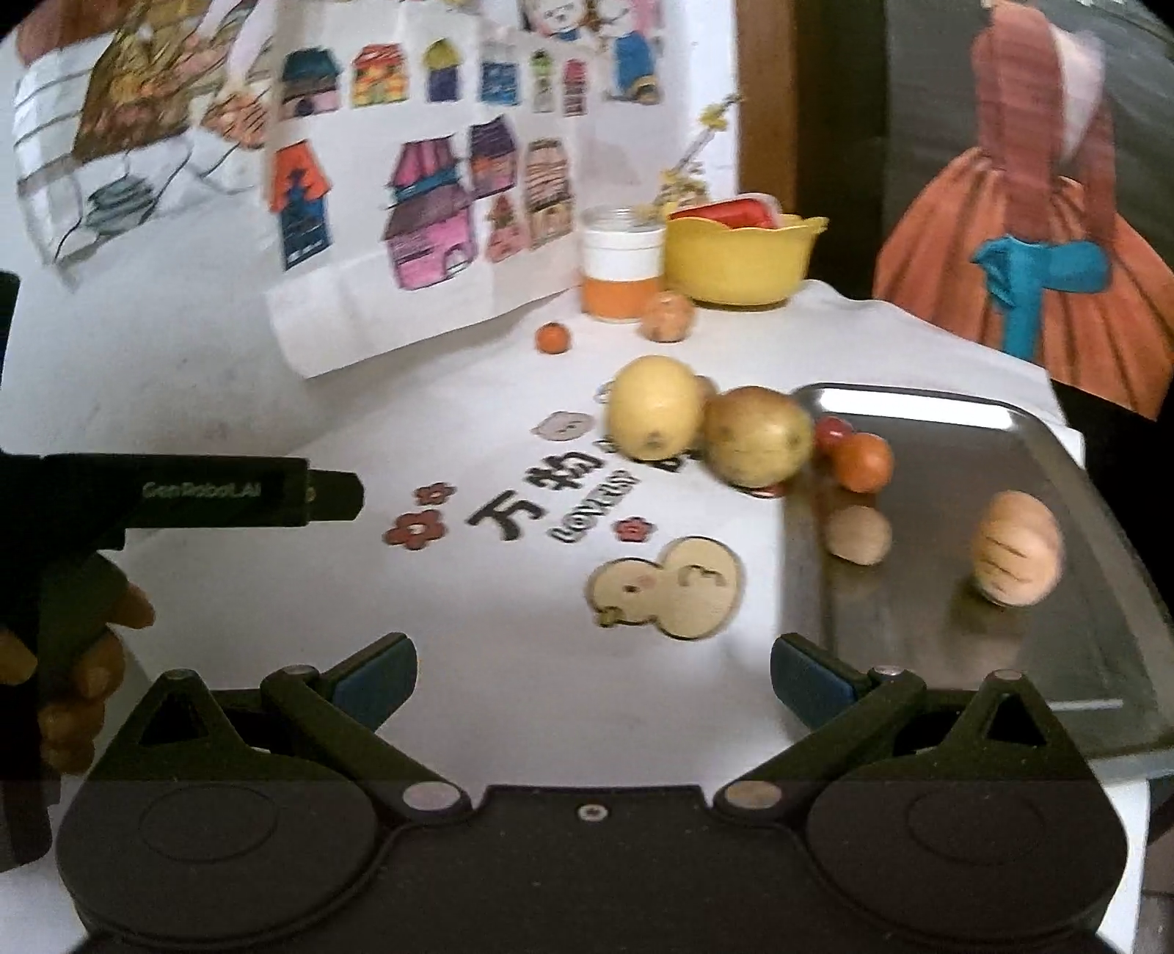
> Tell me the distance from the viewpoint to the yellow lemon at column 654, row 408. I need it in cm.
about 27.5 cm
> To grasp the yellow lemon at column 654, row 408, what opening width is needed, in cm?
about 5.1 cm
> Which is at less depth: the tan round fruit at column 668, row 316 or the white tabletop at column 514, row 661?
the white tabletop
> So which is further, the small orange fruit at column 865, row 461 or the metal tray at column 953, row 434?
the metal tray
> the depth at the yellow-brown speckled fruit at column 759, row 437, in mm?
about 249 mm
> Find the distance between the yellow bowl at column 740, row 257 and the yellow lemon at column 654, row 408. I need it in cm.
about 30.3 cm
